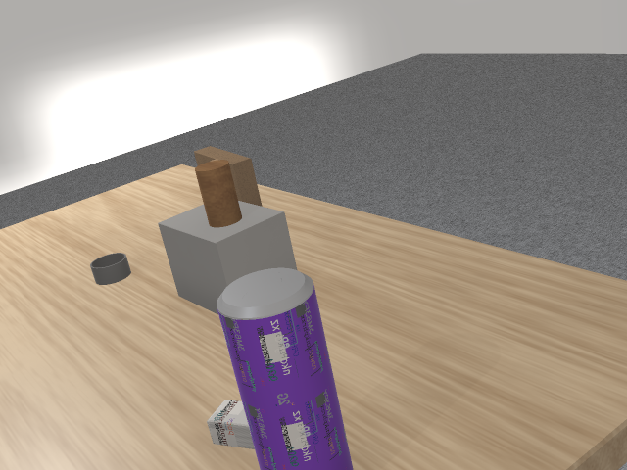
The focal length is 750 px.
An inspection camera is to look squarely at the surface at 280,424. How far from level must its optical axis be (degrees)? 0
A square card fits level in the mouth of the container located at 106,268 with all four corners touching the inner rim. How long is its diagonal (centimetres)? 3.6
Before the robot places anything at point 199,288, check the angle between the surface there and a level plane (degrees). 90
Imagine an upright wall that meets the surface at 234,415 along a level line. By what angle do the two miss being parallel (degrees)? 90
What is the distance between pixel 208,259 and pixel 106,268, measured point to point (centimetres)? 19.0
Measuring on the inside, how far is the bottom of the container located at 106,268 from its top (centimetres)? 1.5
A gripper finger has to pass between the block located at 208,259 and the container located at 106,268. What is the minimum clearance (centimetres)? 9.9
